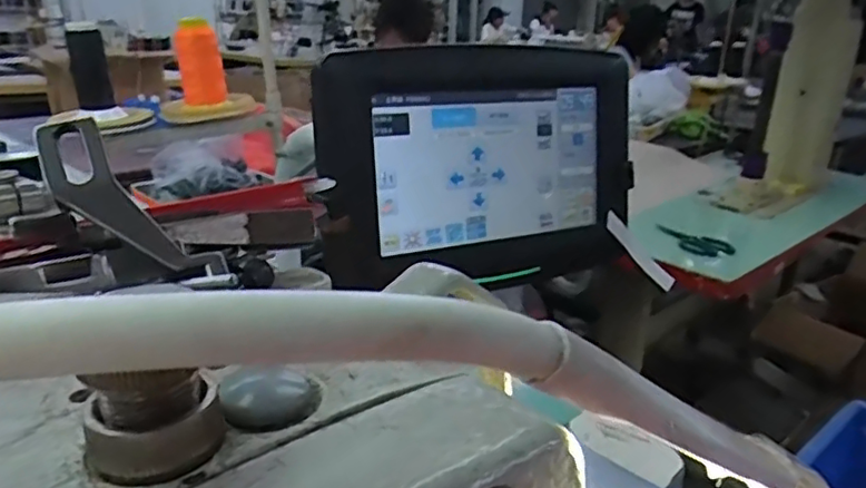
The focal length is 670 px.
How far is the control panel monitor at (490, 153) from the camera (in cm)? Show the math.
Edge pixels: (317, 167), (632, 167)
True size: about 18.1 cm
Apparent size = 632 - 317 = 315 px
Depth = focal length * true size / apparent size = 670 * 18.1 / 315 = 38.5 cm
